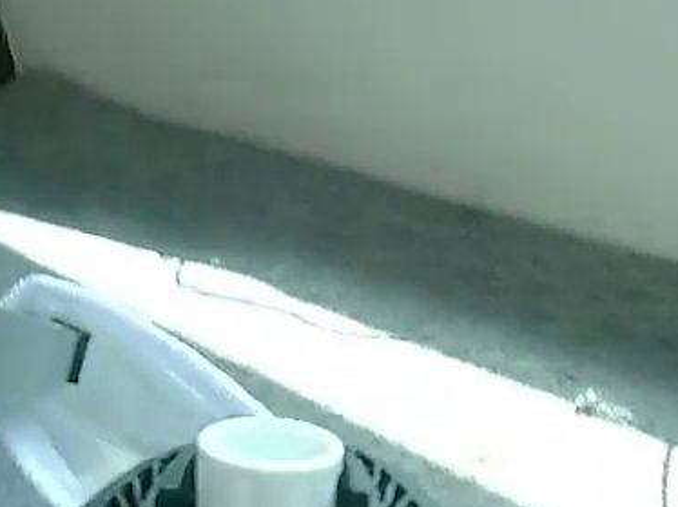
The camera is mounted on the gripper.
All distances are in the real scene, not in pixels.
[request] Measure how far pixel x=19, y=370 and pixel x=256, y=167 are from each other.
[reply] roughly 46.8 centimeters
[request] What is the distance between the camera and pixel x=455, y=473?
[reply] roughly 39.2 centimeters
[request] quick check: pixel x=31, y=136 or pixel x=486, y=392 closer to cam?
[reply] pixel x=486, y=392
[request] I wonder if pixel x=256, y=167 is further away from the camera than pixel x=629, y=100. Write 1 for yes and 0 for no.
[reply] 1
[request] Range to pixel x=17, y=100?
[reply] roughly 73.9 centimeters
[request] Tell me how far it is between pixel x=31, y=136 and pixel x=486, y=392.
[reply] roughly 45.3 centimeters
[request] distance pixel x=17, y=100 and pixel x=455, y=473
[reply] roughly 54.8 centimeters
